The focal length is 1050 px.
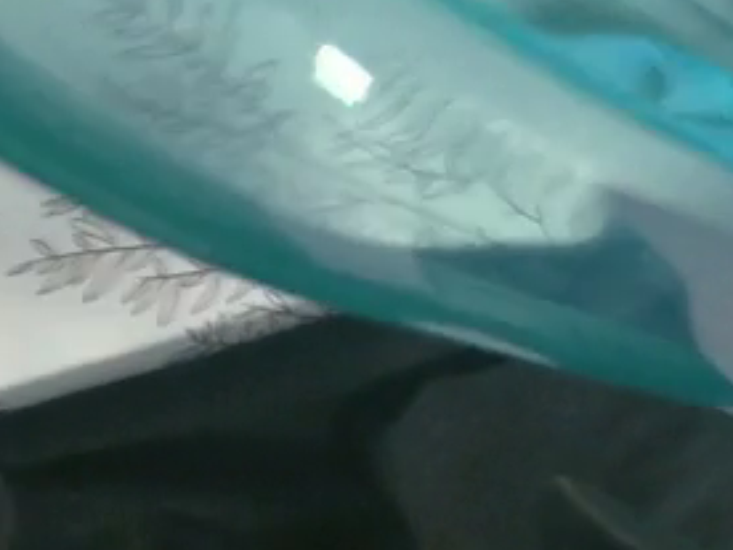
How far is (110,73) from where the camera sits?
0.127 m

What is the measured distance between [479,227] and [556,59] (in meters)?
0.029

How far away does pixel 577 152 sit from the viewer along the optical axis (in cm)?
17.6

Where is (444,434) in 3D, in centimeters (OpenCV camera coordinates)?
(1.4, 2.8, 18.6)

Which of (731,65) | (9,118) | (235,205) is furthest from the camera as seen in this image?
(731,65)

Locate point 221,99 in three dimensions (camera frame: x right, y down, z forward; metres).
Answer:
(-0.019, -0.023, 0.137)

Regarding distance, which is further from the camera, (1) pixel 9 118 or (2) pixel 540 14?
(2) pixel 540 14

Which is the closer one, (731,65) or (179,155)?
(179,155)

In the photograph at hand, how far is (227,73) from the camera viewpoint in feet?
0.443

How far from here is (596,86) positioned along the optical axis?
17.0 cm

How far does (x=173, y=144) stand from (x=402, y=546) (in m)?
0.092

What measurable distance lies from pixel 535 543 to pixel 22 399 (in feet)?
0.375

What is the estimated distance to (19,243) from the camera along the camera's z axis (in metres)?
0.132

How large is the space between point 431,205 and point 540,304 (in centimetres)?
3.2

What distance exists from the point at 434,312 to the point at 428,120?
0.034 m

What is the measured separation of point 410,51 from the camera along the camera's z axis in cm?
14.8

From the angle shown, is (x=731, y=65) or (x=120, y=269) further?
(x=731, y=65)

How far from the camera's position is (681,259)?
0.645ft

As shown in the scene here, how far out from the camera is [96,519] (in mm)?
160

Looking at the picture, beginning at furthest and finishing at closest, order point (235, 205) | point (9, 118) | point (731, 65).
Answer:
point (731, 65) > point (235, 205) > point (9, 118)

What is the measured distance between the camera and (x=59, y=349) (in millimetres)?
144

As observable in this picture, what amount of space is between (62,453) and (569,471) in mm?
103

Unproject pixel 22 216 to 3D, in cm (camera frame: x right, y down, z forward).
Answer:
(-4.4, -0.7, 13.0)
